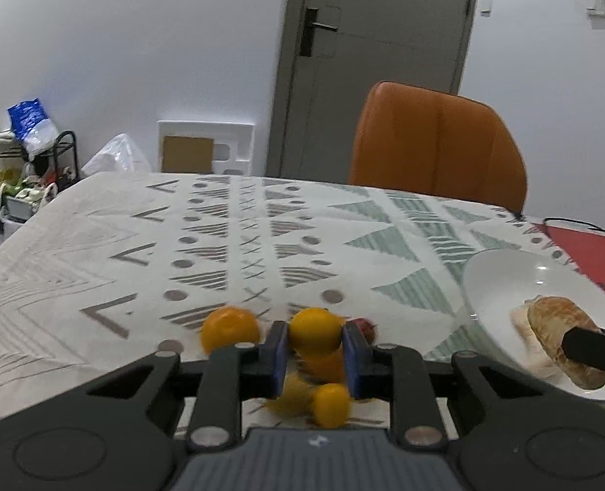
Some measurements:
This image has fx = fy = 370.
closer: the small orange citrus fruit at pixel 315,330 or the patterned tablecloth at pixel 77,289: small orange citrus fruit
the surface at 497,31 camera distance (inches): 48.8
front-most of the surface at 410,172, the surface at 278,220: surface at 278,220
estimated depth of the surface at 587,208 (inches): 33.9
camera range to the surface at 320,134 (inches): 66.7
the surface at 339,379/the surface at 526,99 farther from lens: surface at 526,99
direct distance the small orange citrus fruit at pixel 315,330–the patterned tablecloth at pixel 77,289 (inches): 9.1
